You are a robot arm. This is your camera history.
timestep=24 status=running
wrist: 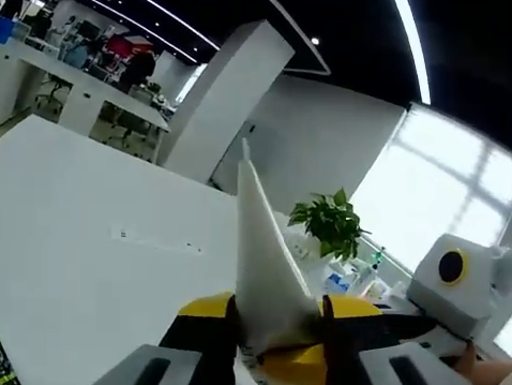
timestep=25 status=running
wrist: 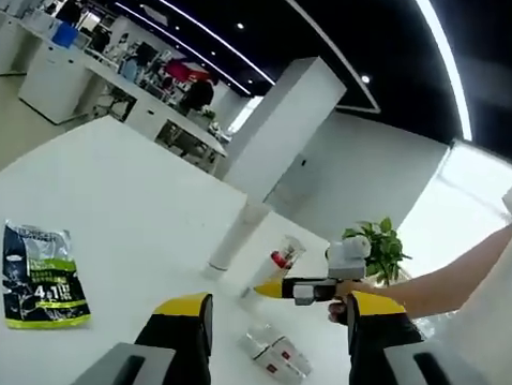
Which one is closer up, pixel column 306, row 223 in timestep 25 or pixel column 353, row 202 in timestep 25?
pixel column 353, row 202 in timestep 25
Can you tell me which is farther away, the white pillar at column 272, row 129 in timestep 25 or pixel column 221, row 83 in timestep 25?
pixel column 221, row 83 in timestep 25
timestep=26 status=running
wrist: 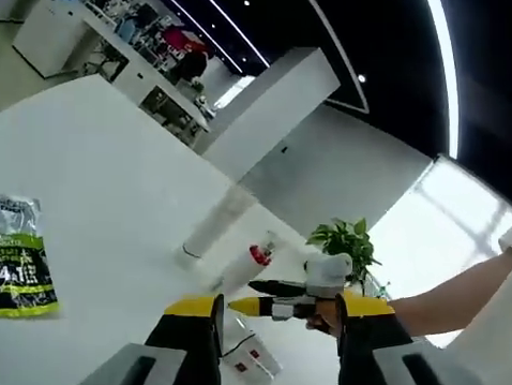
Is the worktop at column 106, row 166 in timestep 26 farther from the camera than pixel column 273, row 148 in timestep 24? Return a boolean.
False
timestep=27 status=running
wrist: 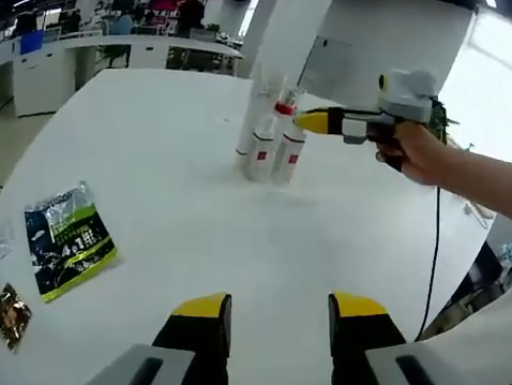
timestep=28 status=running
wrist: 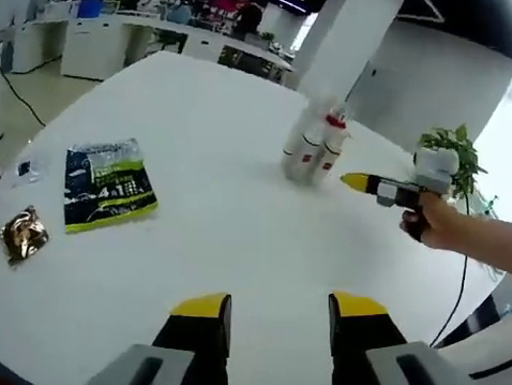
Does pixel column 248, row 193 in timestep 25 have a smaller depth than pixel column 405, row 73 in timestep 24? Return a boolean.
False
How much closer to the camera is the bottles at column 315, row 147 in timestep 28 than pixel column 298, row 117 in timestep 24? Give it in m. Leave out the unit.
2.85
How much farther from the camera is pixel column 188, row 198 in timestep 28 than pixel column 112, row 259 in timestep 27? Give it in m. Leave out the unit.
0.07
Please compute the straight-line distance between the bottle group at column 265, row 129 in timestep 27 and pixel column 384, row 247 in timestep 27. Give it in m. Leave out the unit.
0.29
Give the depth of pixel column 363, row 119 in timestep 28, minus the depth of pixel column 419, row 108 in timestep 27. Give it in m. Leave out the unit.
2.83
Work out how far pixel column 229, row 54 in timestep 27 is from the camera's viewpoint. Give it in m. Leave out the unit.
2.08
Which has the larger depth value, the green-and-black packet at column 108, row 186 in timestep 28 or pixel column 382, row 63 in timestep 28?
pixel column 382, row 63 in timestep 28
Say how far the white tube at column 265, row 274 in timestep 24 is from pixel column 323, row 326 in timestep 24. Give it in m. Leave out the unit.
0.04
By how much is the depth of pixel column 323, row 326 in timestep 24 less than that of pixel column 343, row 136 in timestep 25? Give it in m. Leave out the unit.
3.40
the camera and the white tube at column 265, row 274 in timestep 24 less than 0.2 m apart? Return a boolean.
True
